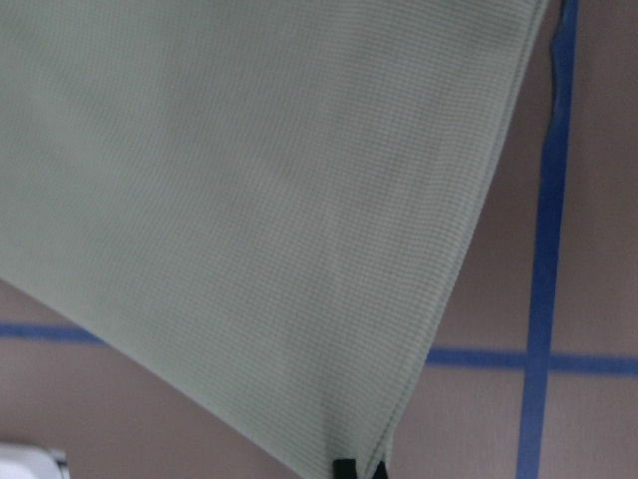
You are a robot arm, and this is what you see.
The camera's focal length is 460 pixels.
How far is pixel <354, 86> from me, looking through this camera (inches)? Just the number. 7.7
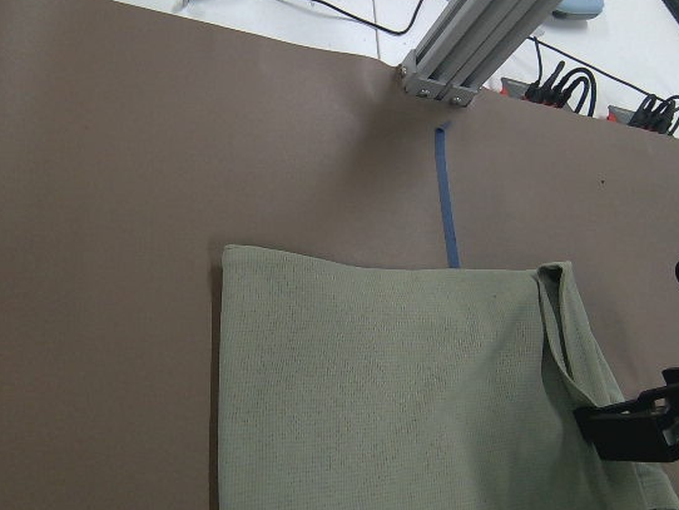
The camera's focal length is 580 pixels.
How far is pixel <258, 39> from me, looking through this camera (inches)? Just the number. 18.6
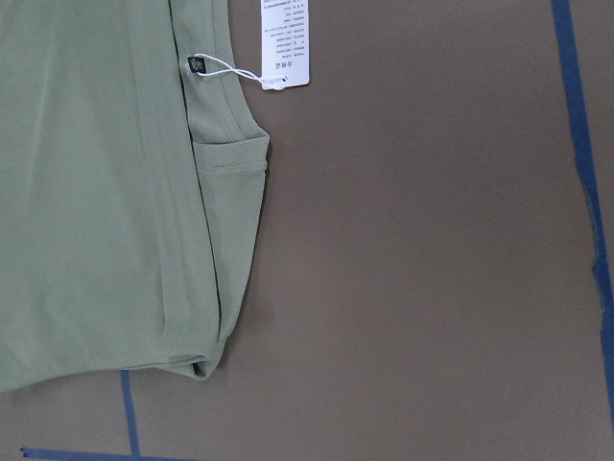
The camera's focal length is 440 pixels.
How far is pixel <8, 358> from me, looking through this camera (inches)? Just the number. 17.9
